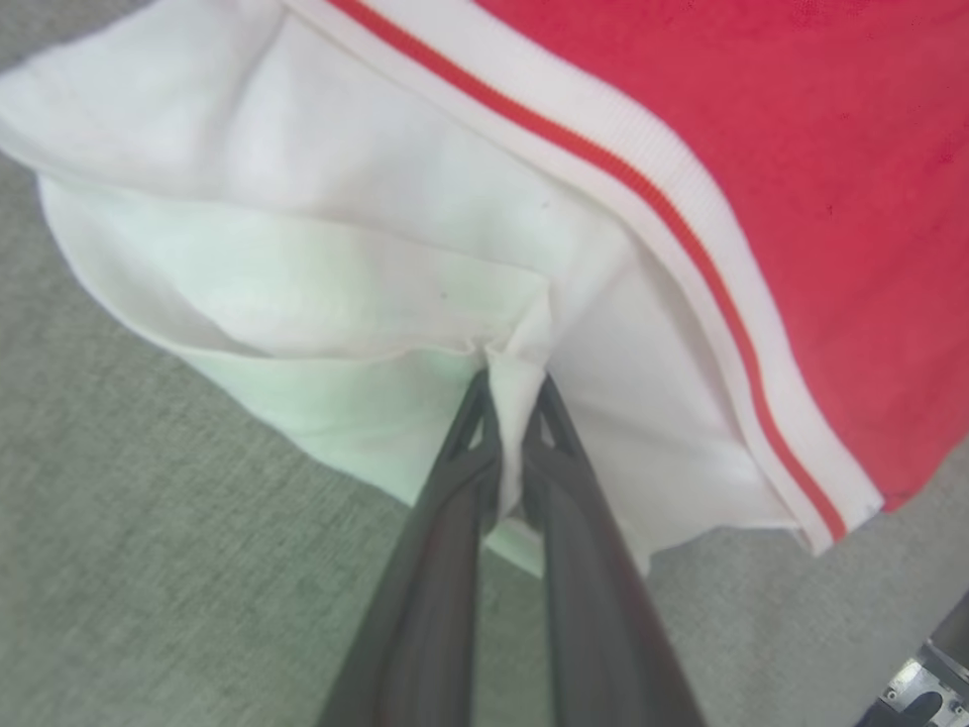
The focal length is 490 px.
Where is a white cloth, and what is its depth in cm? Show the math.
Position in the image: (303, 230)
Opposite edges: (28, 61), (766, 527)
Size in pixels = √((766 - 28)² + (527 - 61)²) = 873 px
Physical size ≈ 16.5 cm
Distance = focal length × physical size / size in pixels = 490 × 16.5 / 873 = 9.3 cm
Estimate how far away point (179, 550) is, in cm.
9.2
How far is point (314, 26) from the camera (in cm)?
8.3
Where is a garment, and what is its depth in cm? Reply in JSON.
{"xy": [760, 213], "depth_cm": 9.9}
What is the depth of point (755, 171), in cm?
9.8
